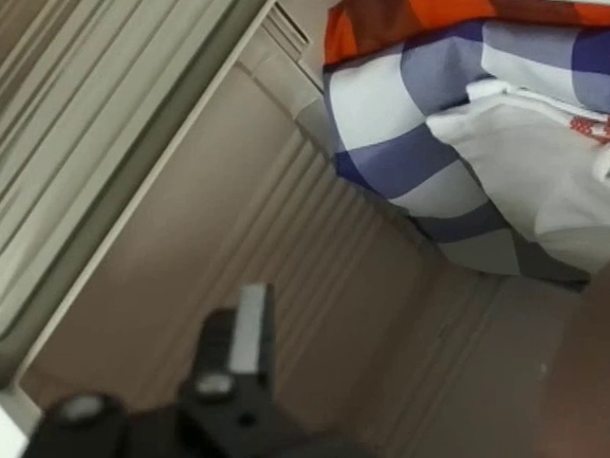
Quick one: depth of pixel (396, 399)?
A: 20.0 inches
B: 12.6 inches
C: 31.9 inches
D: 7.9 inches
A

What distance is pixel (22, 264) from the camera at?
A: 11.2 inches
B: 6.8 inches
A

What distance separates pixel (290, 352) from pixel (60, 163)?
A: 4.4 inches
B: 8.0 inches
B

Tell me the distance from the viewpoint to pixel (32, 442).
A: 4.1 inches
B: 7.9 inches
A

Depth of pixel (565, 125) from the viewer?
A: 2.6 inches
B: 5.8 inches
C: 12.7 inches
D: 27.9 inches
C

